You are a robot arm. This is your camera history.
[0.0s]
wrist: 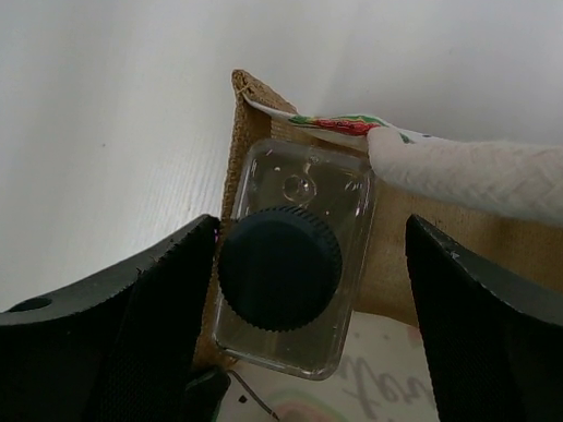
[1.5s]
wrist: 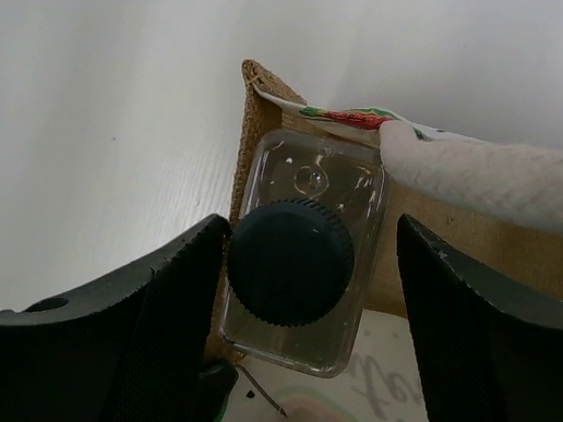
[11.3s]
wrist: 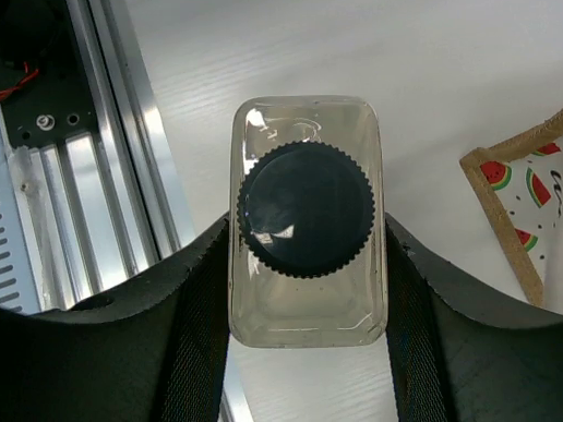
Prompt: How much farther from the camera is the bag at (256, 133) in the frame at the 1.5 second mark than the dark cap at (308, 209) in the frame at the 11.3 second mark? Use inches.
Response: 1.6

